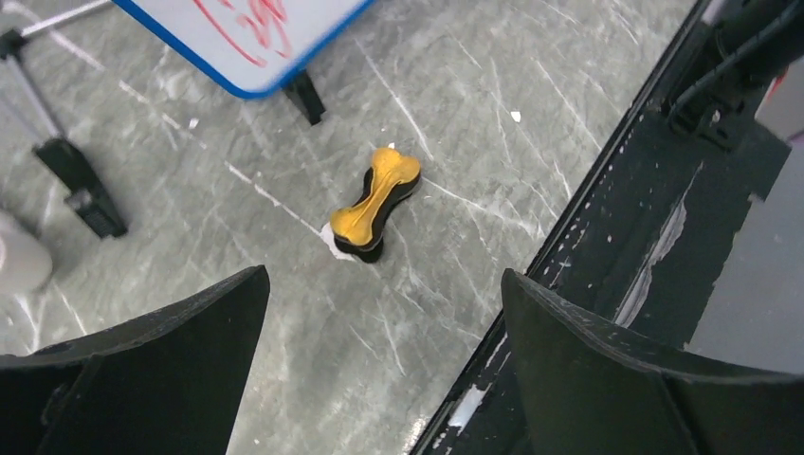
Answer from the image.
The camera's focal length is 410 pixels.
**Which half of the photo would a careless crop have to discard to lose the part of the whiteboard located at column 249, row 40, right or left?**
left

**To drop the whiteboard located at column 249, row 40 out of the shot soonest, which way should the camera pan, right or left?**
right

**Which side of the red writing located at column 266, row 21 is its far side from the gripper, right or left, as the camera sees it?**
left

